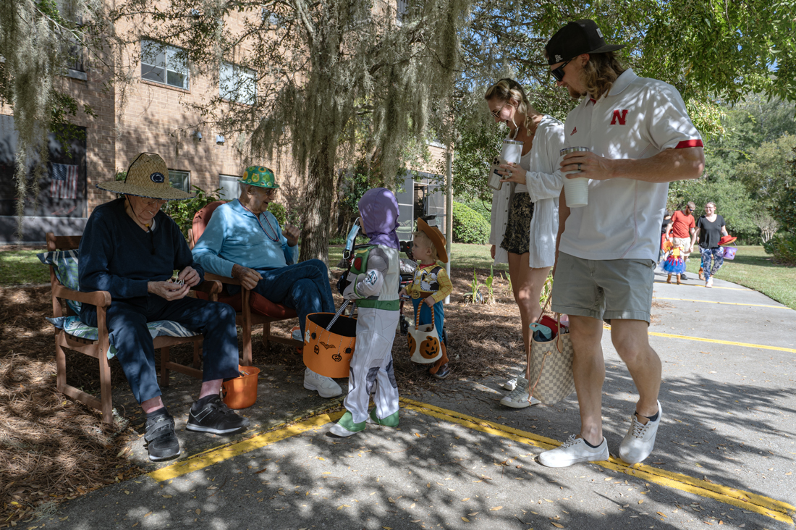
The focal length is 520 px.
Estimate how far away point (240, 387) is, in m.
3.293
